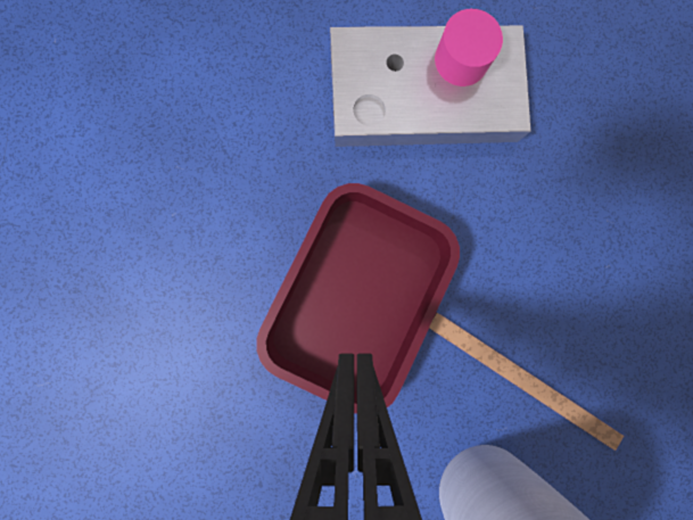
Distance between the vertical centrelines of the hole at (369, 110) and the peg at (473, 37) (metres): 0.067
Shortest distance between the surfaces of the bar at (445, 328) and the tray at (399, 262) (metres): 0.006
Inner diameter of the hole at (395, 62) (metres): 0.011
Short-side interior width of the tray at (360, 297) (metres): 0.075
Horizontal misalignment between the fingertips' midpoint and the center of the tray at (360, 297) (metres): 0.024
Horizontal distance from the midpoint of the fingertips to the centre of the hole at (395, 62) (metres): 0.170
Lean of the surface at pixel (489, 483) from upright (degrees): 3
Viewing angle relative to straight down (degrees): 5
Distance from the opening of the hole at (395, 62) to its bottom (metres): 0.014
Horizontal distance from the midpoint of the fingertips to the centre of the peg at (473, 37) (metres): 0.184
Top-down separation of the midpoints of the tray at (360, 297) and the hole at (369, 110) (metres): 0.114
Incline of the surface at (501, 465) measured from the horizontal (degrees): 86
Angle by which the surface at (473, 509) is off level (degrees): 88
